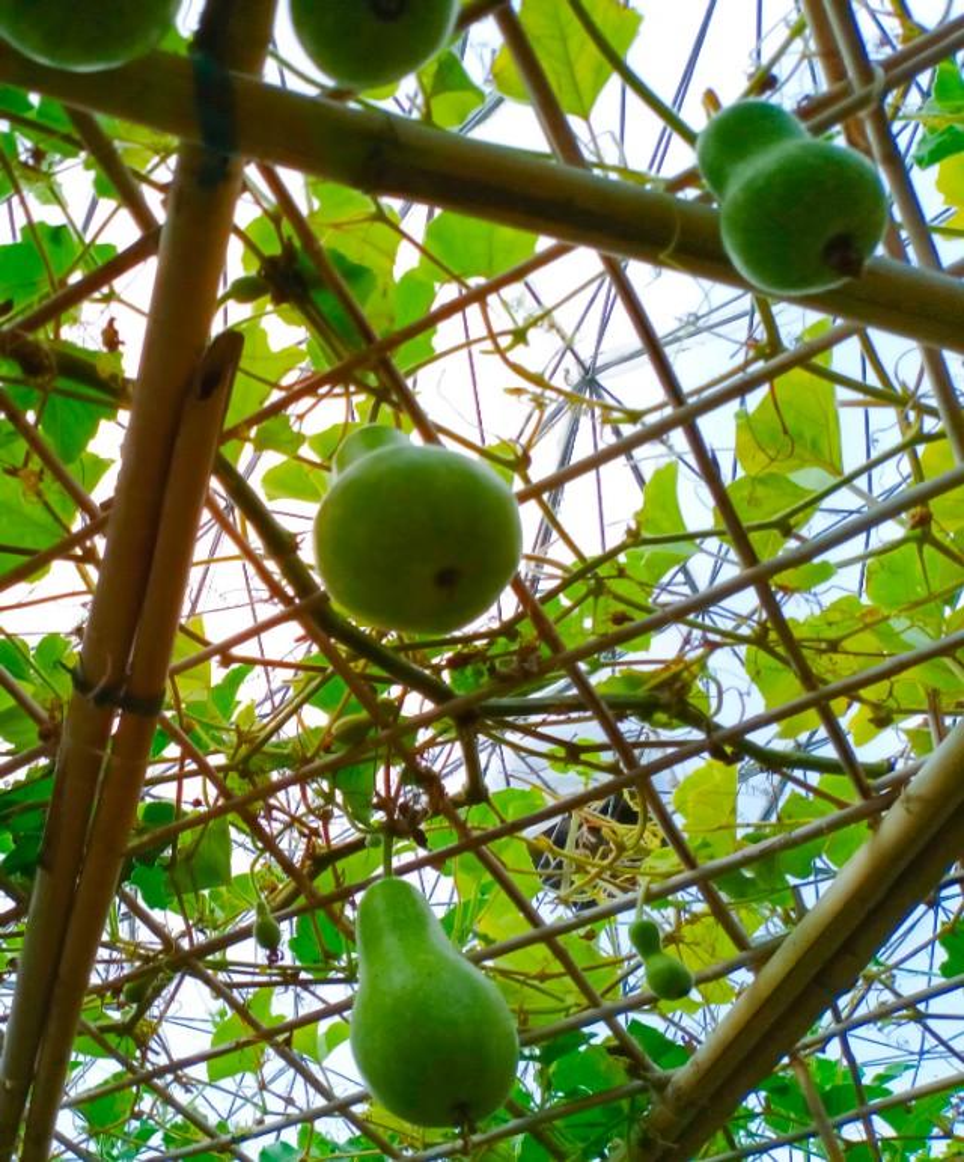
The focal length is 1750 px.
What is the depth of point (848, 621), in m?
2.017
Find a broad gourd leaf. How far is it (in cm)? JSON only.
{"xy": [767, 508], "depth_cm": 189.6}
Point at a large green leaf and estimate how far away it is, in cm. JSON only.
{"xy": [473, 247], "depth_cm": 170.2}
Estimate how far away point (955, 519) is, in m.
1.972
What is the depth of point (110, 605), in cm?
161.1
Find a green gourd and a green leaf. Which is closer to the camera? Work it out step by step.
Green gourd: at (427, 1015), depth ≈ 157.5 cm
Green leaf: at (660, 525), depth ≈ 194.7 cm
Comparison: 157.5 < 194.7
Closer to the camera: green gourd
